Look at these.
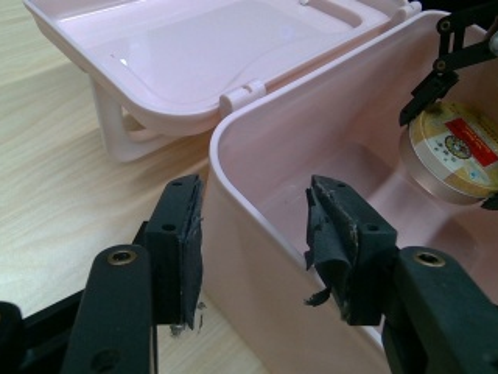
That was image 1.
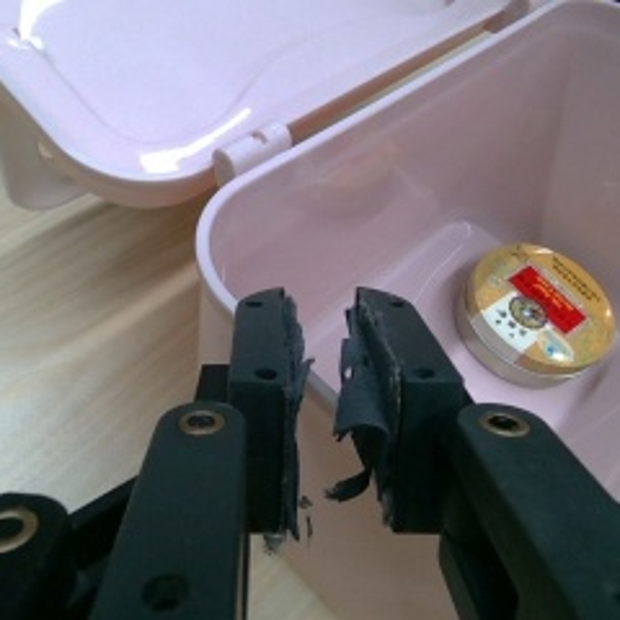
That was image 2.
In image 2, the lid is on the left.
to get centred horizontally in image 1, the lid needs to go left.
